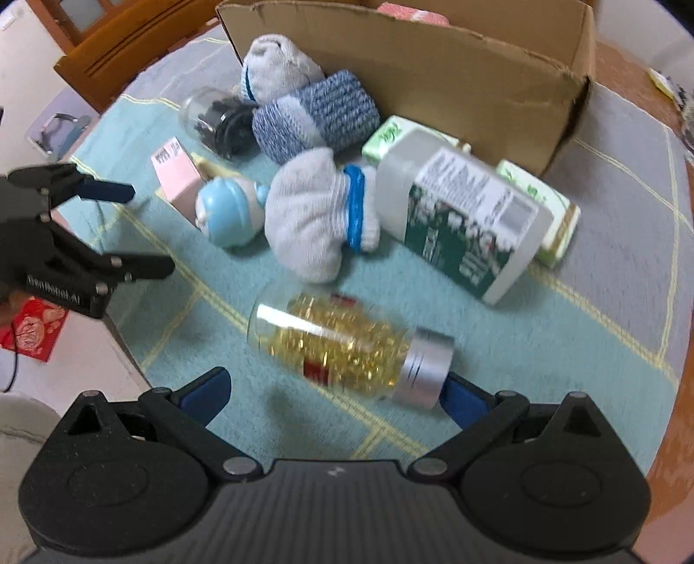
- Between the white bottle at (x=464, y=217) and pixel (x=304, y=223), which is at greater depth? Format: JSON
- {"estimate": "pixel (x=304, y=223)"}
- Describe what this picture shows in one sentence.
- A black gripper with blue pads reaches around a clear bottle of golden capsules on a cloth-covered table, with rolled socks, small packages and a cardboard box nearby.
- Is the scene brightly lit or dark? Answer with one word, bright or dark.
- Bright
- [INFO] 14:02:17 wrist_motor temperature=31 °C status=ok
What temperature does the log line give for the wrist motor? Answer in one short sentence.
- The wrist motor temperature is 31 °C.
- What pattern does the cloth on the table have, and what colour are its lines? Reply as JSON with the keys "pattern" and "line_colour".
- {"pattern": "checked", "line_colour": "yellow"}
